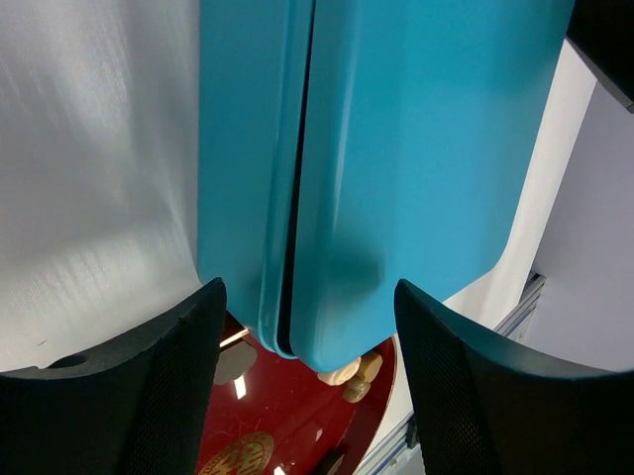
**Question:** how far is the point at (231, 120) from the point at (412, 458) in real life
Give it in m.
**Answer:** 0.611 m

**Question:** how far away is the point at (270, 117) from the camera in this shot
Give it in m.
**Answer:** 0.119 m

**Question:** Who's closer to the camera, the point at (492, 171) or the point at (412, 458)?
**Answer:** the point at (492, 171)

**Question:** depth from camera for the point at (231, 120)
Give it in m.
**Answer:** 0.136 m

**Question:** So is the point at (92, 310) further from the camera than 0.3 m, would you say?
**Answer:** no

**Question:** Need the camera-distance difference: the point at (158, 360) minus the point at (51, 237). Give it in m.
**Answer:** -0.053 m

